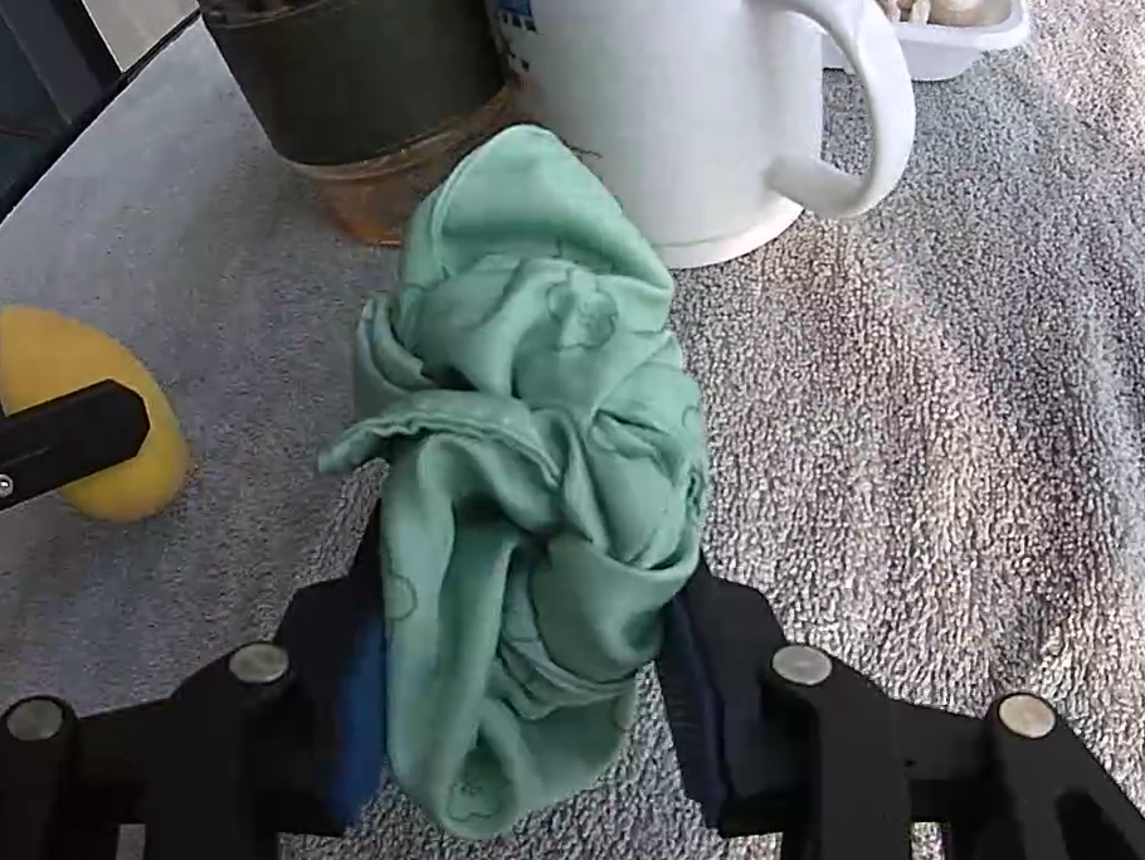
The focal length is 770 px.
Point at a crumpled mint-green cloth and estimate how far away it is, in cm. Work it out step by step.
Position in the image: (536, 471)
Opposite edges: (380, 511), (705, 435)
Span in pixels = sqrt((705 - 380)^2 + (511 - 435)^2) = 334 px
True span: about 4.2 cm
Distance from the camera = focal length * true span / span in pixels = 770 * 4.2 / 334 = 9.7 cm
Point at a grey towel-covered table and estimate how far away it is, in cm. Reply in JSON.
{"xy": [1090, 458], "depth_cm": 13.7}
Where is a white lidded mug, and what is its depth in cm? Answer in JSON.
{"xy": [649, 56], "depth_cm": 16.4}
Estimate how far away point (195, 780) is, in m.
0.06
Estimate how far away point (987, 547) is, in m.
0.14
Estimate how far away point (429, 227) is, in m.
0.12
